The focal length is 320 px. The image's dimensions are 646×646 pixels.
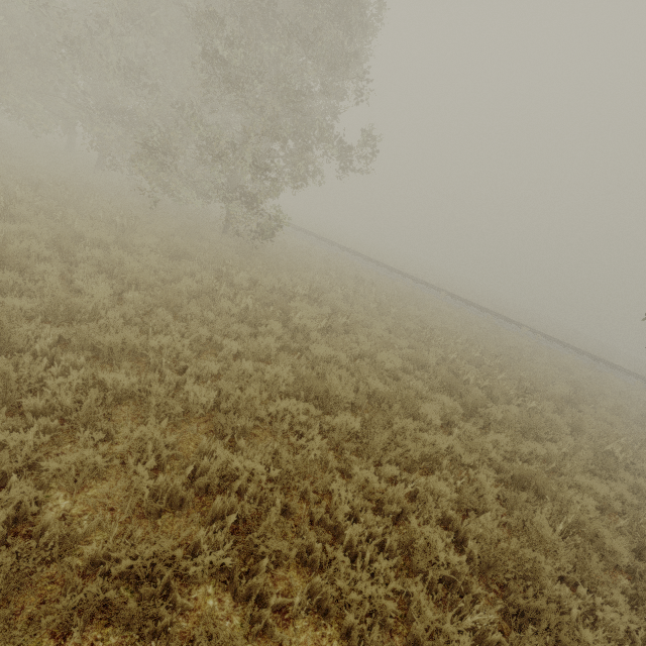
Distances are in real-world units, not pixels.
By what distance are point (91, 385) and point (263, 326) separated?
3782 millimetres

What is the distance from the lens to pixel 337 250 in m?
25.9

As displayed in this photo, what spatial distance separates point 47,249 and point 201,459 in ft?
22.8

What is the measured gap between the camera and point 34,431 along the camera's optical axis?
353 centimetres

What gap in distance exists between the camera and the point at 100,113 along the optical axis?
13.7 metres

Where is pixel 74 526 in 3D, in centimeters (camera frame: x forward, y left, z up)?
(284, 219, -179)

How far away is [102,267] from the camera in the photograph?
7973 mm

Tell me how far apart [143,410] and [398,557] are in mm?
3877

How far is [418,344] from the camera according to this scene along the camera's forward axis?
11.3m

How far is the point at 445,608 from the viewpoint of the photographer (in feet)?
12.3

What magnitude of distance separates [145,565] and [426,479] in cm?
422

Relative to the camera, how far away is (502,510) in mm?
5477

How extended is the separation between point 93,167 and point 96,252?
1381 cm

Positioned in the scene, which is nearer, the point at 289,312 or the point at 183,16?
the point at 289,312

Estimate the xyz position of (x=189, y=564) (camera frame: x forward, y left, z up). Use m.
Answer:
(2.88, 1.19, -2.15)

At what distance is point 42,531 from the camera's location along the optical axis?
2826 mm

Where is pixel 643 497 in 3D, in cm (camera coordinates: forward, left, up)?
(748, -742, -403)

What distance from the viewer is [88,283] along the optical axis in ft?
21.9

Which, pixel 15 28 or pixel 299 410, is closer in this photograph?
pixel 299 410

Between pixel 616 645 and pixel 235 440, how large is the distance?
5289mm

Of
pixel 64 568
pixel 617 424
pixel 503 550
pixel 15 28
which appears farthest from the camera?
pixel 15 28

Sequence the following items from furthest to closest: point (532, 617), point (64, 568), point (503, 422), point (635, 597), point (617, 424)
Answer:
point (617, 424), point (503, 422), point (635, 597), point (532, 617), point (64, 568)
